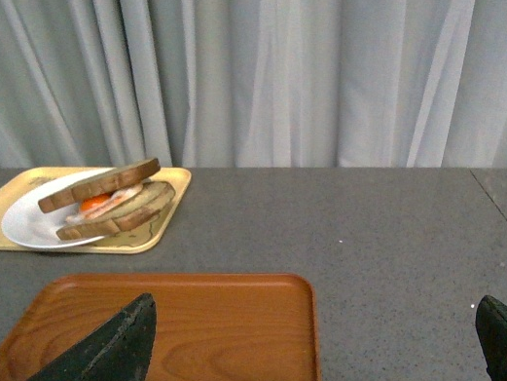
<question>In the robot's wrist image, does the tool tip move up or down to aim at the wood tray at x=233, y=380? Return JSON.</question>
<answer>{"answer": "down"}</answer>
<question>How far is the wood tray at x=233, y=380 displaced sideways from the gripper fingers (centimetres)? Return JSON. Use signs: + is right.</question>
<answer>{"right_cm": -5.5}</answer>
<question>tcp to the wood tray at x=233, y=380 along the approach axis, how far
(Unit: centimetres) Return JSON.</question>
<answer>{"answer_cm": 15.2}</answer>
